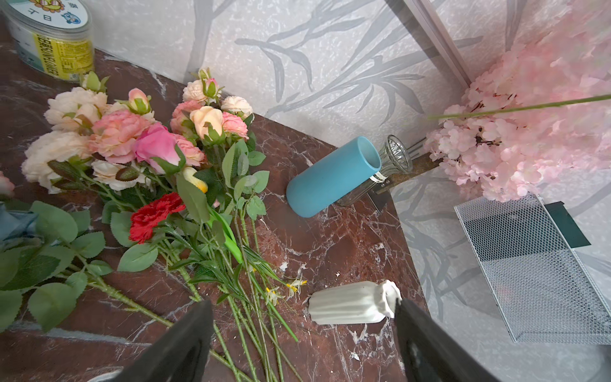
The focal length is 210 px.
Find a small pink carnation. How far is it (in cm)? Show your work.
Position in the image: (117, 130)
Endpoints: (106, 158), (128, 111)
Apparent size = √((128 - 106)² + (158 - 111)²) = 52 px
True size ≈ 6.3 cm
Distance = focal length · true size / apparent size = 210 · 6.3 / 52 = 25.4 cm
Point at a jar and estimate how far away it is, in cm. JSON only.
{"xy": [62, 41], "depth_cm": 28.9}
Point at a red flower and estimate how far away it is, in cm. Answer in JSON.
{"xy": [168, 204], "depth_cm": 26.5}
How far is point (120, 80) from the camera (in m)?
0.385
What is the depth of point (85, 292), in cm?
25.9
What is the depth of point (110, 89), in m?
0.368
